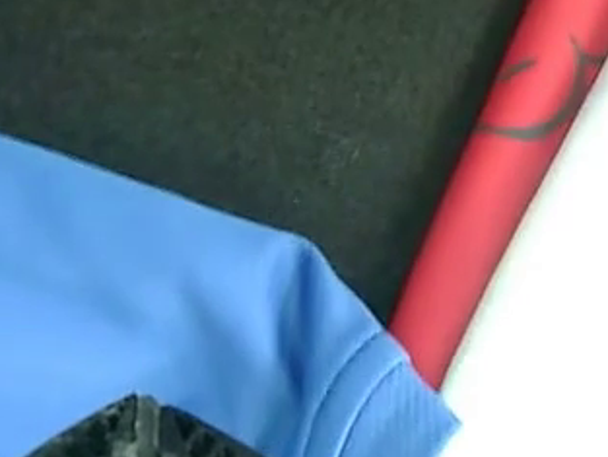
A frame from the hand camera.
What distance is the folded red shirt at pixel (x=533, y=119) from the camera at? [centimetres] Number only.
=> 20.1
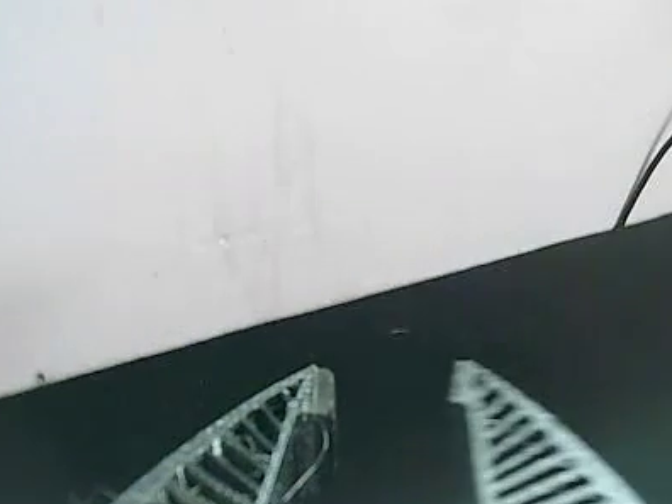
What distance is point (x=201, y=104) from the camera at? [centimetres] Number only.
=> 30.4
